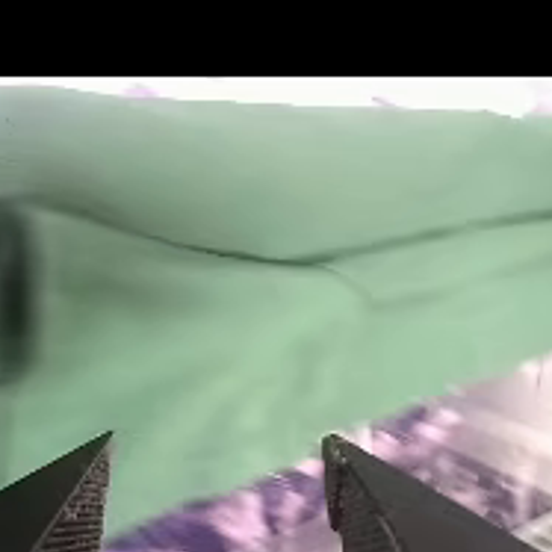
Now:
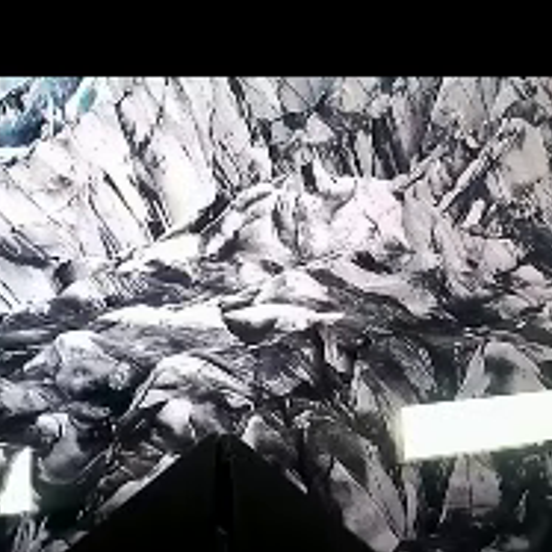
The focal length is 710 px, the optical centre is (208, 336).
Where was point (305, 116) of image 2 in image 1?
out of view
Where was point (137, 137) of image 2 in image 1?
out of view
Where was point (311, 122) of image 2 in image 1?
out of view
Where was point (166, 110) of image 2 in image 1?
out of view
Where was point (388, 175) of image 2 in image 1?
out of view
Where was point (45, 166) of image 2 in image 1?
out of view
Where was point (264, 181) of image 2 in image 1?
out of view
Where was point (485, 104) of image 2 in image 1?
out of view
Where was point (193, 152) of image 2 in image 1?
out of view
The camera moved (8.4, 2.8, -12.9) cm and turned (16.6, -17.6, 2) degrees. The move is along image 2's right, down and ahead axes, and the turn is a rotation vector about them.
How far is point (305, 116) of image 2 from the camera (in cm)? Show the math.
In image 1: out of view, so can't triangulate
Depth by eye ≈ 47.3 cm
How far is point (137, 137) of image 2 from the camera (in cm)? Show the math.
In image 1: out of view, so can't triangulate
Depth by eye ≈ 43.8 cm
